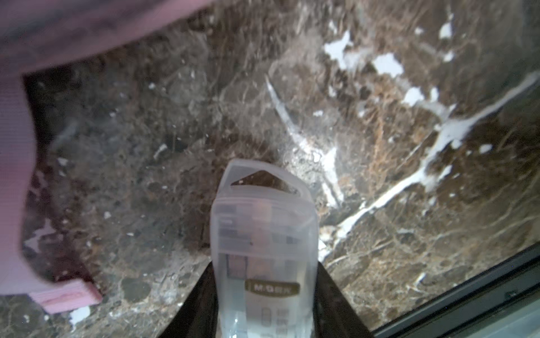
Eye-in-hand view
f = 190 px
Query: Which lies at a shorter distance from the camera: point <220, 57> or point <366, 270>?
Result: point <220, 57>
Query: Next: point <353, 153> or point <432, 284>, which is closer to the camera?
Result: point <353, 153>
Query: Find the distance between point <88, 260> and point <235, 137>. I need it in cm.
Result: 9.7
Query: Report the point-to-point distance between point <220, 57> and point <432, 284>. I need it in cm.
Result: 19.1
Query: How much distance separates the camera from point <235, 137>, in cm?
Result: 8.7
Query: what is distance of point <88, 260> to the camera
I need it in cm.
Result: 9.8
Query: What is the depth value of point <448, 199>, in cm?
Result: 11.3
